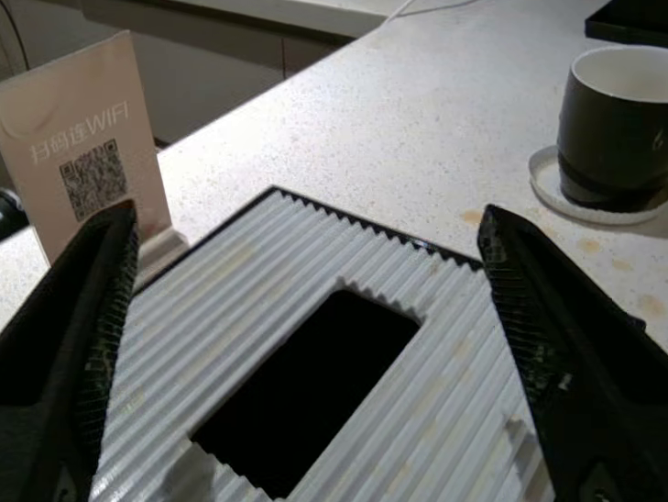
(1) The point at (628, 111) and the point at (413, 165): distance?
A. 17 centimetres
B. 29 centimetres
Solution: A
(2) How far is the point at (432, 262) from where the picture was taken?
A. 105 centimetres
B. 19 centimetres
C. 59 centimetres
D. 34 centimetres
Solution: B
(3) Work out which of the point at (413, 165) and the point at (261, 235) is closer to the camera.
A. the point at (261, 235)
B. the point at (413, 165)
Solution: A
(4) Distance from camera to the point at (628, 111): does it exceed 55 centimetres?
A. Yes
B. No
Solution: B
